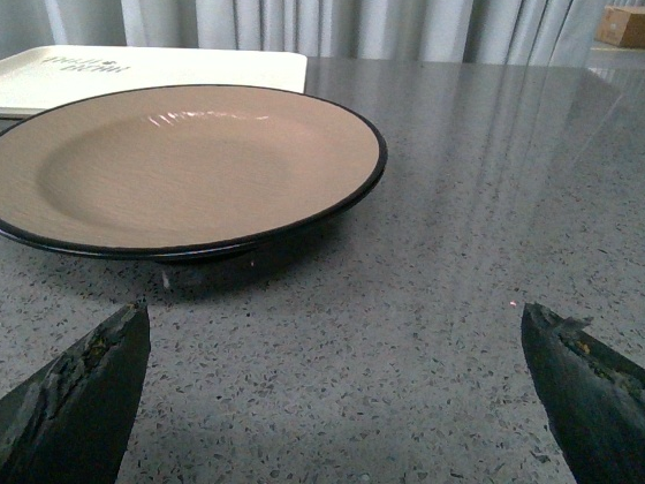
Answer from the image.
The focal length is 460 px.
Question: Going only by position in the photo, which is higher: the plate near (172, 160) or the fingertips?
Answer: The plate near (172, 160)

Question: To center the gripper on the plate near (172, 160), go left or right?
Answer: Left

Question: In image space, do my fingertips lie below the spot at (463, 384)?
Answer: No

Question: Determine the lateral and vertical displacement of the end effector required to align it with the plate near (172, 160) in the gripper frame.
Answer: Left by 8.5 cm, down by 5.2 cm

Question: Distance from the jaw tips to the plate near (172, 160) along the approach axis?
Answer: 20.4 cm

